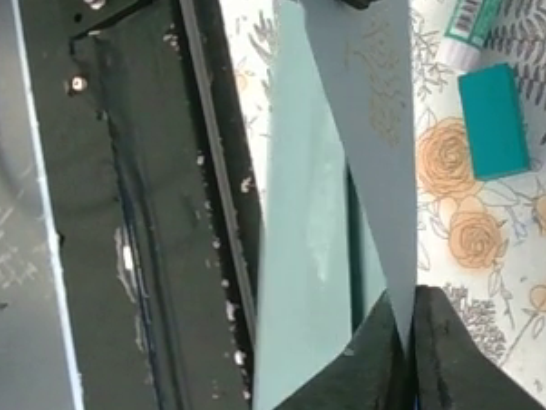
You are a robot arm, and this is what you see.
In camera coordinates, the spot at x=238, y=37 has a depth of 45.3 centimetres.
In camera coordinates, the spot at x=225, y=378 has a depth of 44.1 centimetres.
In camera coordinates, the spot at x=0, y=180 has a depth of 55.9 centimetres.
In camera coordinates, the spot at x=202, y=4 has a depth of 47.5 centimetres.
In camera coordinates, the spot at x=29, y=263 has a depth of 53.6 centimetres.
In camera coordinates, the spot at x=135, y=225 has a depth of 48.7 centimetres.
